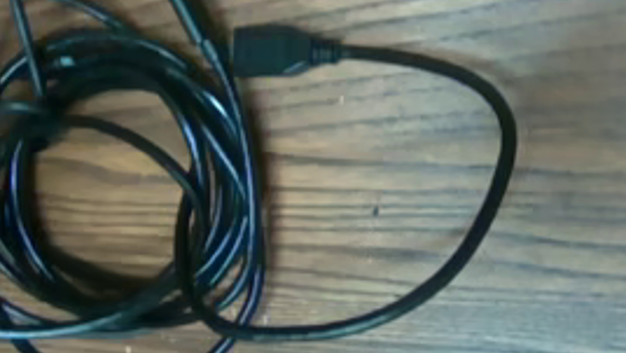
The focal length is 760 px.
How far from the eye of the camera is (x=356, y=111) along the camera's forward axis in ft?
0.822

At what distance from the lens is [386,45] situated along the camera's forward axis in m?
0.242

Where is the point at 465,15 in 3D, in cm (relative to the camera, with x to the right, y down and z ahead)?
(4.7, -4.9, 23.1)

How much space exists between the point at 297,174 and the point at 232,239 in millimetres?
33

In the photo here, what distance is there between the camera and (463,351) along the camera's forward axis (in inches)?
10.07

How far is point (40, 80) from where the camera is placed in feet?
0.931

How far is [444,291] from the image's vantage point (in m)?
0.253

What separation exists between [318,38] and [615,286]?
0.123 meters

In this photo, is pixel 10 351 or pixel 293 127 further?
pixel 10 351

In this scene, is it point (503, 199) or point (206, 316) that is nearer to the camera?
point (503, 199)

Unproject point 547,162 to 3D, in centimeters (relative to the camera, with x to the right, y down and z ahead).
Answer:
(7.3, -0.4, 23.2)

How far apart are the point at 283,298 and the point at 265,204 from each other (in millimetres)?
35

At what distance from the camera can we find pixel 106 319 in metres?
0.287

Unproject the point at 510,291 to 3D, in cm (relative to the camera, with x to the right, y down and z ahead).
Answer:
(6.5, 3.7, 24.5)

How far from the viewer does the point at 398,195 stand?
0.826ft

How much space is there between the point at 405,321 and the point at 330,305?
28mm

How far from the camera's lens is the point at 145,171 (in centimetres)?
28.5

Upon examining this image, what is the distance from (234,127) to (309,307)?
0.229ft

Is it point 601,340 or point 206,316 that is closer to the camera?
point 601,340

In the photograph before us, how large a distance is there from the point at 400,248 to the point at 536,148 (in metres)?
0.056

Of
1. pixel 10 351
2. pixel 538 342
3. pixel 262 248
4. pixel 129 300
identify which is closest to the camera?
pixel 538 342

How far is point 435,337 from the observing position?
0.258 metres

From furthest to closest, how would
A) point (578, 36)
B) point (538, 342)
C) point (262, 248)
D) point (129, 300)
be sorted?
point (129, 300) → point (262, 248) → point (538, 342) → point (578, 36)
